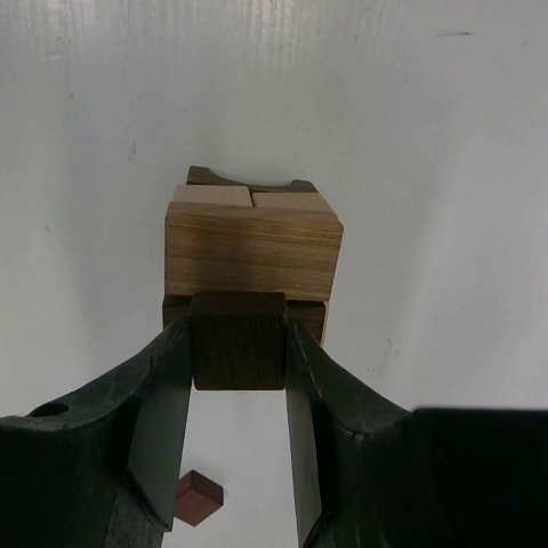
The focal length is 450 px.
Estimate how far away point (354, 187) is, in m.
0.223
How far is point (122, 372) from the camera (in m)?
0.096
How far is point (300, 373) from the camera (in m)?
0.096
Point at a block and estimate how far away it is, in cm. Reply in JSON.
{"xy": [199, 497], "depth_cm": 29.4}
